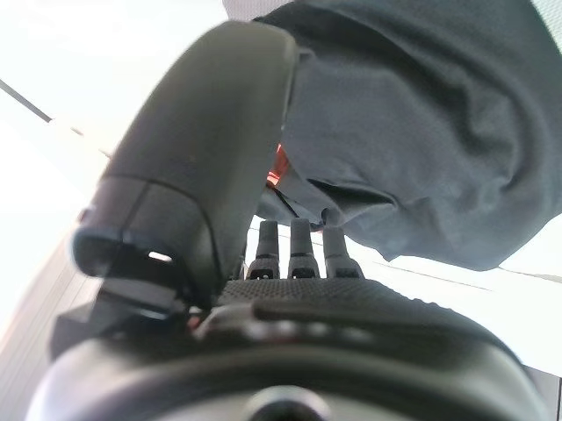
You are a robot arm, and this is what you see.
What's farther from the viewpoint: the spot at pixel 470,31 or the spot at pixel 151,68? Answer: The spot at pixel 151,68.
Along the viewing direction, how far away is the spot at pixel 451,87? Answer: 23.1 cm.
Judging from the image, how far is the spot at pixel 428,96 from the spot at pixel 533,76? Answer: 7.3 cm.
